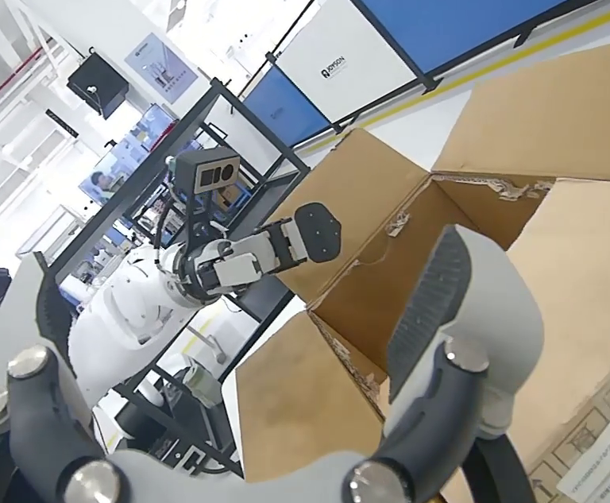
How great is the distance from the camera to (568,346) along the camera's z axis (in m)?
0.244

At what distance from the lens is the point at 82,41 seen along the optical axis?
3469 mm

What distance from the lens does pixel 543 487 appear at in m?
0.230

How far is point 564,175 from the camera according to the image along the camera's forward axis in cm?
31.4

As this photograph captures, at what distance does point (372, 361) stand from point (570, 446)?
1.075ft

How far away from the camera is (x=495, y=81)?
1.426 feet

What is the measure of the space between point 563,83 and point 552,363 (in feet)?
0.824

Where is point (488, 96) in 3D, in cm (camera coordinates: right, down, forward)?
(20.1, -16.6, 43.5)

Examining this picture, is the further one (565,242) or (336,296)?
(336,296)

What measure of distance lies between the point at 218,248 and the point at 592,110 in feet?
1.106

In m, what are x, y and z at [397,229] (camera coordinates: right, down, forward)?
(0.110, -0.021, 0.500)

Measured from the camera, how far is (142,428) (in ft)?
4.663

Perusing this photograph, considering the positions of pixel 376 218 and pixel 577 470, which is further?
pixel 376 218

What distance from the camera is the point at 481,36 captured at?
2422mm

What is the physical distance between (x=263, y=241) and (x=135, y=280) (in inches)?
6.65

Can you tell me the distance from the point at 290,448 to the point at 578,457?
0.649 feet

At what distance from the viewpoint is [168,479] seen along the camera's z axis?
6.1 cm

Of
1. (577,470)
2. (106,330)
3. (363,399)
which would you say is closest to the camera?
(577,470)

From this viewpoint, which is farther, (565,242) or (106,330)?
(106,330)

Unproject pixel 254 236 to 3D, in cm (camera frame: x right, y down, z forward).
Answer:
(-5.4, -0.9, 37.9)

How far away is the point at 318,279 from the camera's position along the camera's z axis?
0.522 m

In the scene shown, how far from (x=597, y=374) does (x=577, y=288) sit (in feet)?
0.189

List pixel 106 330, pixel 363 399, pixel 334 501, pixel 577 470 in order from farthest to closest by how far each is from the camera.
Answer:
1. pixel 106 330
2. pixel 363 399
3. pixel 577 470
4. pixel 334 501
